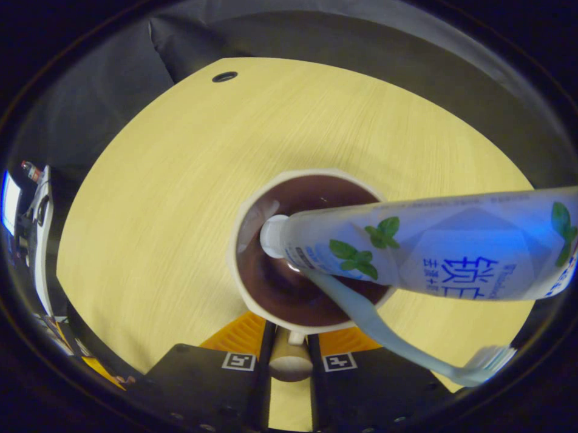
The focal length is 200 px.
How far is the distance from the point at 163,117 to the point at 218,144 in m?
0.151

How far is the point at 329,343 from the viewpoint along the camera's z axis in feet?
0.230

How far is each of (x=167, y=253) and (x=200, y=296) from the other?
59 millimetres

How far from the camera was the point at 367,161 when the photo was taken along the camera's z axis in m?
0.197

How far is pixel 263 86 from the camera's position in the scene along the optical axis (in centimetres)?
24.4

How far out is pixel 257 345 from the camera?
7.2 cm

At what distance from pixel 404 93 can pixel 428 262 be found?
415 millimetres

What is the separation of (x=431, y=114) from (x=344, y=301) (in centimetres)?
38.9

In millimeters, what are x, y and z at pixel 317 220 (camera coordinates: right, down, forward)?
(11, 2, 75)

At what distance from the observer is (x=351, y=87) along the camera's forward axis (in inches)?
9.77

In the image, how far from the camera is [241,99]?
0.231 m

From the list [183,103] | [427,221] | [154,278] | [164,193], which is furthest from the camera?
[183,103]

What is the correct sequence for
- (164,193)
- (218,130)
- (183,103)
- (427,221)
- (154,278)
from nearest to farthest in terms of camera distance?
(427,221)
(154,278)
(164,193)
(218,130)
(183,103)

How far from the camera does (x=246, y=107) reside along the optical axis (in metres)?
0.224

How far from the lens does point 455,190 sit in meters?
0.185

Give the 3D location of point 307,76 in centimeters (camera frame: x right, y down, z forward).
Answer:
(3.2, -28.3, 25.8)

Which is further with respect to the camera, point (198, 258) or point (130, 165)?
point (130, 165)

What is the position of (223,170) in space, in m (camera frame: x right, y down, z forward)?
(-0.069, -0.056, 0.191)

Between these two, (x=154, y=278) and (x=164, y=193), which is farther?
(x=164, y=193)

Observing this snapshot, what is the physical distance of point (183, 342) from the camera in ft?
0.443

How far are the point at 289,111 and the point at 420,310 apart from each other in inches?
12.15

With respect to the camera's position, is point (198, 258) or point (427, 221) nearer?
point (427, 221)
